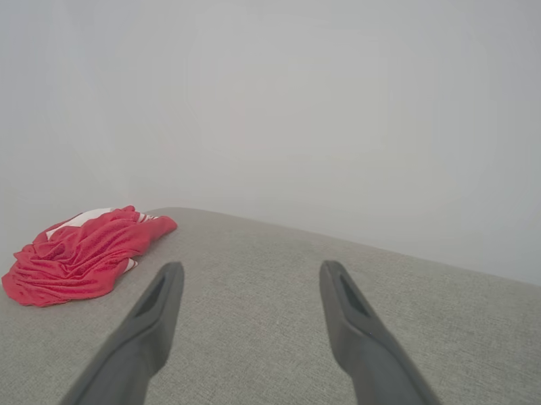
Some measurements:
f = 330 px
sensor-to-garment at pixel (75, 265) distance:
39.8 cm.
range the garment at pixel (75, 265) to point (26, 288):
7.0 cm.
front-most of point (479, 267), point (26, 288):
Point (26, 288).
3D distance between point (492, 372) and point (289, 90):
44.5 cm.
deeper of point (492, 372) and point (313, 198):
Point (313, 198).
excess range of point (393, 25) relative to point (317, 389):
18.9 cm.
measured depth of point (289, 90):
54.7 cm.
